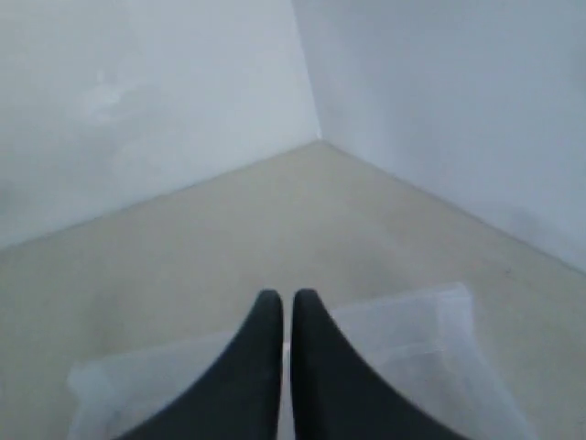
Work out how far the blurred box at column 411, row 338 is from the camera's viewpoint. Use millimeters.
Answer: Roughly 422 mm.
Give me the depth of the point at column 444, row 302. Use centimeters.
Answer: The point at column 444, row 302 sits about 38.8 cm away.
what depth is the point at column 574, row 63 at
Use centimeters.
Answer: Close to 38.4 cm.
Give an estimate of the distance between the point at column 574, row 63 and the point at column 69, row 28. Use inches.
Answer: They're about 27.3 in apart.
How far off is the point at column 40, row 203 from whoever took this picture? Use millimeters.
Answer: Maybe 805 mm.
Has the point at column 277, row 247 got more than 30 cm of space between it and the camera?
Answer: Yes
